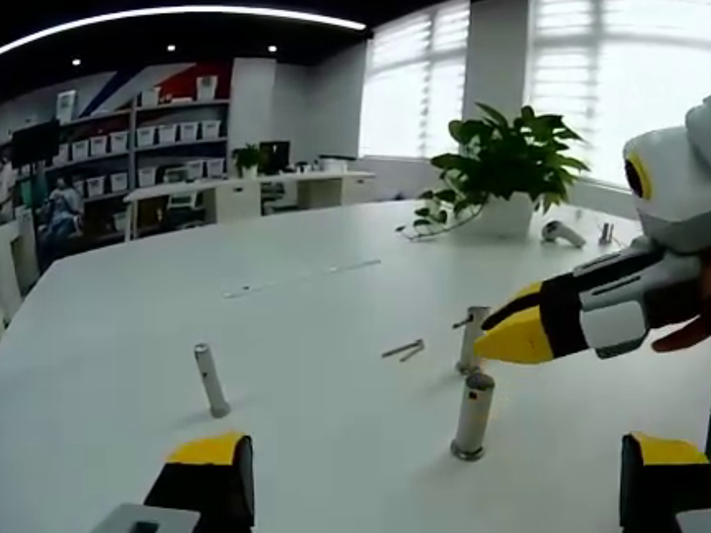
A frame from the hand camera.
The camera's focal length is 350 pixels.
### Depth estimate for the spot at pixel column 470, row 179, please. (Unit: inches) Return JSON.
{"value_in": 32.1}

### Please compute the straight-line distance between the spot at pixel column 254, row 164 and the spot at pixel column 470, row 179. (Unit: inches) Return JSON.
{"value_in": 115.5}

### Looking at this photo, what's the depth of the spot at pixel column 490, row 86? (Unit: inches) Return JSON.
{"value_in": 100.9}

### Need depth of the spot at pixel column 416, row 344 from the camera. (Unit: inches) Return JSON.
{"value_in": 14.5}

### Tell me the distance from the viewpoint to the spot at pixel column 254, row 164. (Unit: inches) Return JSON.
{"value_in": 130.3}

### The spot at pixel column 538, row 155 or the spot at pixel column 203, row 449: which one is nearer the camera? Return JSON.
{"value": "spot at pixel column 203, row 449"}

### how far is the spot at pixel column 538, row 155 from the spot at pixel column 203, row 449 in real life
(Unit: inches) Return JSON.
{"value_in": 34.5}

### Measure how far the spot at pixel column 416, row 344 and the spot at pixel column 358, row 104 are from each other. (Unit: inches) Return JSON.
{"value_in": 181.7}

